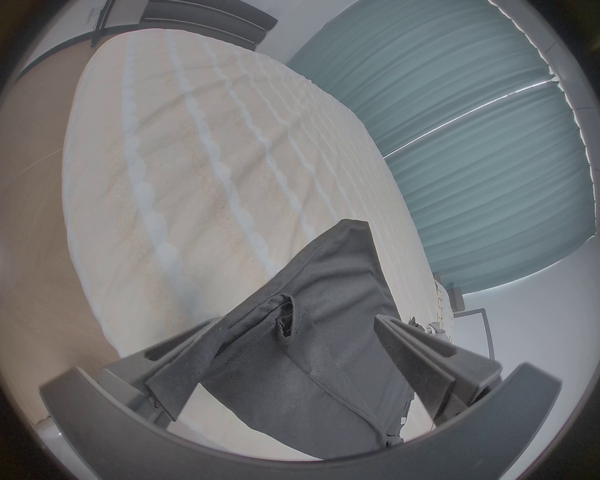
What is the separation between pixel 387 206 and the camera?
0.559m

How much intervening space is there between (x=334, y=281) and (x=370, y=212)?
0.260 metres

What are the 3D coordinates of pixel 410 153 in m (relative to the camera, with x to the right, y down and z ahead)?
(1.005, -0.778, 1.176)

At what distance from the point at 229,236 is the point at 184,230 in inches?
1.53

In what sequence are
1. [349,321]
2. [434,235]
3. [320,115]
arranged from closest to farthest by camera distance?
[349,321] < [320,115] < [434,235]

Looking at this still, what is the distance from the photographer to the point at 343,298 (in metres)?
0.206

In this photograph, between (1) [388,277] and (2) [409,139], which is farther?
(2) [409,139]

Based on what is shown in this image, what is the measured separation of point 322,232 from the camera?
0.228 m

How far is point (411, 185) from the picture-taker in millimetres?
1292

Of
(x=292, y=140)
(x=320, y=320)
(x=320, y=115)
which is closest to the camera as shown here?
(x=320, y=320)

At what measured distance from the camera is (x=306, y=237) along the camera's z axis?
20.3 centimetres

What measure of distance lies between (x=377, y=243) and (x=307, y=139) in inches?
10.90

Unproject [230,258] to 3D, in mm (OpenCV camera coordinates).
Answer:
(-59, 16, 132)

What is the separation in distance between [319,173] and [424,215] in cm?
158.3

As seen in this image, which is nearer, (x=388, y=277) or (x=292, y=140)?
(x=292, y=140)

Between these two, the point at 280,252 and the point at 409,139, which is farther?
the point at 409,139

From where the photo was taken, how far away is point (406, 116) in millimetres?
1048

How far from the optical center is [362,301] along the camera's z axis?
234 millimetres

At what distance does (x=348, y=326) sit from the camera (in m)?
0.198

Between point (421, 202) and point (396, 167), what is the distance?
16.25 inches

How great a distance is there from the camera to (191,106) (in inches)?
5.26

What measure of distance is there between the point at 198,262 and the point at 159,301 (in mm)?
41

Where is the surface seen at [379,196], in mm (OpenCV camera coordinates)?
(273, -148, 509)
